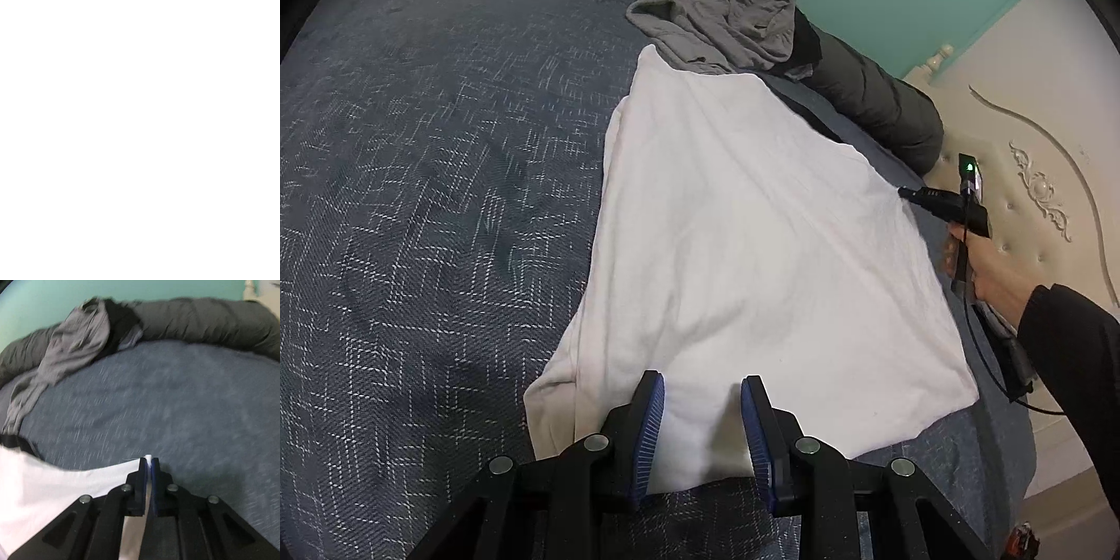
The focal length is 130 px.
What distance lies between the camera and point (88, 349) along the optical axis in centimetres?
35.1

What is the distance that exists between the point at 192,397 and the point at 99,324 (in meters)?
0.382

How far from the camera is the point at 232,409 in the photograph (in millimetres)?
186

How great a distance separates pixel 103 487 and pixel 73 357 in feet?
1.260

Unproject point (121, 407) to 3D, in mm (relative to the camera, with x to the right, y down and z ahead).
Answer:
(-31, -20, 213)

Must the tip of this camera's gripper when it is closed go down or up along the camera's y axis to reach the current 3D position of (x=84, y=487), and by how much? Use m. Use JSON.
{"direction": "down", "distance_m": 0.032}

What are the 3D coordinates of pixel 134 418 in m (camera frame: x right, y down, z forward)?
(-0.008, -0.003, 0.196)

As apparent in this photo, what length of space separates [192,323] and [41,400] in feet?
1.662

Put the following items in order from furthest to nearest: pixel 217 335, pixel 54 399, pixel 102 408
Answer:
pixel 217 335 → pixel 54 399 → pixel 102 408

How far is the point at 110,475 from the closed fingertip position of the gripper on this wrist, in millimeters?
49

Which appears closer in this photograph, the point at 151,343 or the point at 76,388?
the point at 76,388

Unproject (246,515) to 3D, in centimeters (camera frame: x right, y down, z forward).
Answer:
(11.8, 10.7, 8.2)

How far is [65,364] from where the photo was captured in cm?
33.7

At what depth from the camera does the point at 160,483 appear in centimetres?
8.6

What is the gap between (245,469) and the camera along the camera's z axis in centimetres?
12.0

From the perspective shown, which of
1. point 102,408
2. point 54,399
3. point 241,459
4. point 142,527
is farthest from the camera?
point 54,399

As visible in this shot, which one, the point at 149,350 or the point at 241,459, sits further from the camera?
the point at 149,350

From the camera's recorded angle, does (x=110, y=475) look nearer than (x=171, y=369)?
Yes

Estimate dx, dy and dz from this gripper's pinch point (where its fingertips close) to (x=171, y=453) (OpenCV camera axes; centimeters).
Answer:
(2.9, -0.4, 2.6)

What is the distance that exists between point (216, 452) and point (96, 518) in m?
0.150

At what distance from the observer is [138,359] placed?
0.328 m

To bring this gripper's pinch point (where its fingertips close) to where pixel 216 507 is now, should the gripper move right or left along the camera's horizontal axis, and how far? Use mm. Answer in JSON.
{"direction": "right", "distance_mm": 33}

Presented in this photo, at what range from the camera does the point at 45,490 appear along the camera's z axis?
12.3 cm

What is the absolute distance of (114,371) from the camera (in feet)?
0.984

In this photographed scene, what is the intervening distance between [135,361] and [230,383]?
9.32 inches

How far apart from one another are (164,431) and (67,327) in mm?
497

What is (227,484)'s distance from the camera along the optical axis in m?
0.115
